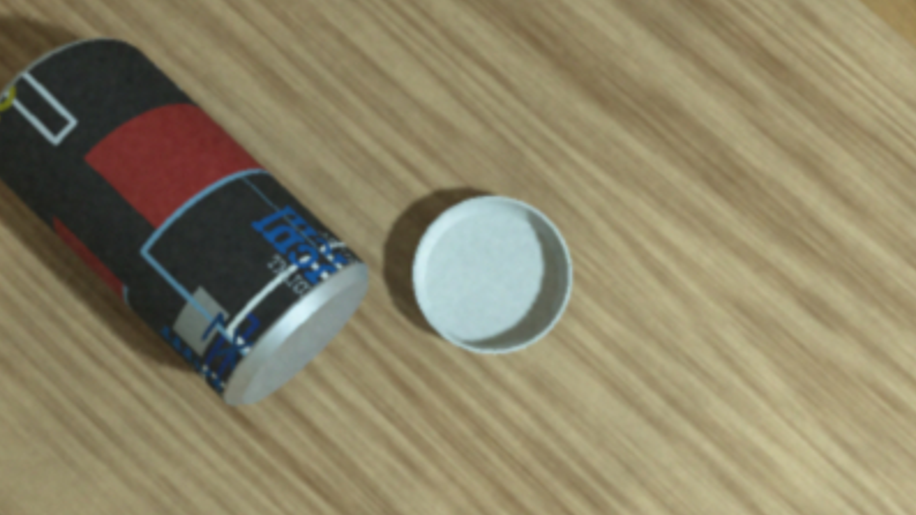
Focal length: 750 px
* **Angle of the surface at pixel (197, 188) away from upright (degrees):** 66 deg
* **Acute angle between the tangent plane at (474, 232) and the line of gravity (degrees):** 90 deg
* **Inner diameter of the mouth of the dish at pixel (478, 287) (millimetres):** 57 millimeters
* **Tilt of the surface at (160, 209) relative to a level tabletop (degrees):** 2 deg
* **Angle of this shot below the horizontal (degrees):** 80 deg
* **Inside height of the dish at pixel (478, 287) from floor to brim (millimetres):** 10 millimeters
